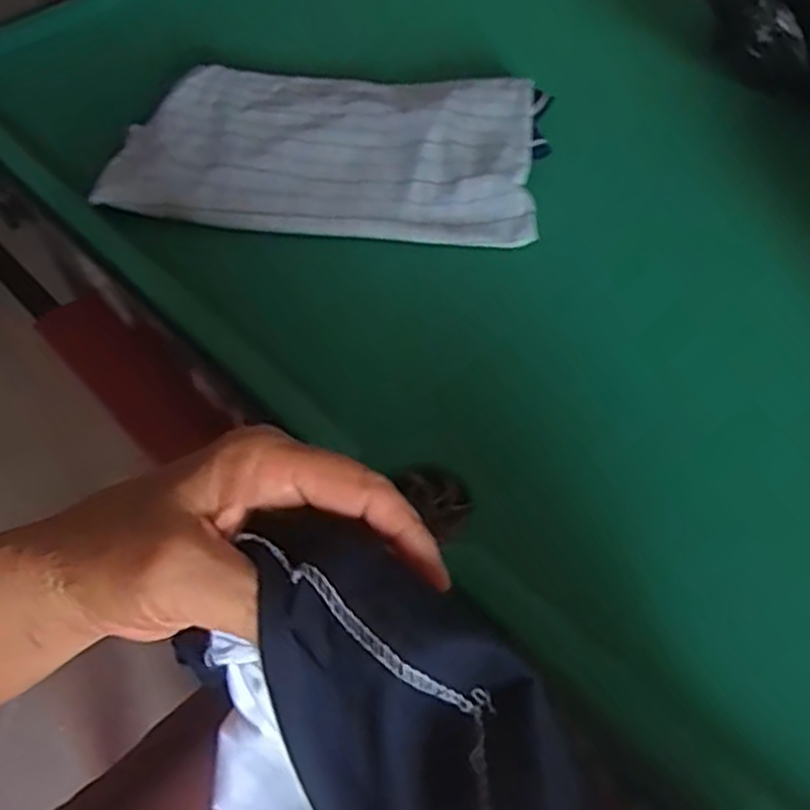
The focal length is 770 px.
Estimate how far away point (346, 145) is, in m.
0.57
